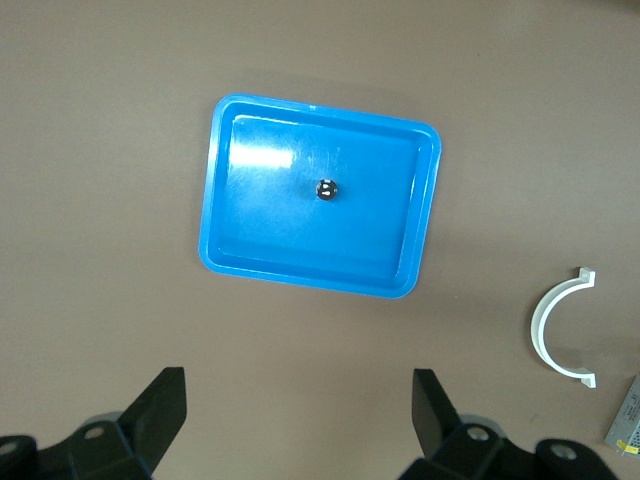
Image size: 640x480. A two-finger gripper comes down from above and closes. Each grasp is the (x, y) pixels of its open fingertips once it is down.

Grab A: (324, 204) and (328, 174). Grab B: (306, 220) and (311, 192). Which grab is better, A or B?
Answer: A

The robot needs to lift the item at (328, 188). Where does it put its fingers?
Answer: [[324, 205], [327, 172]]

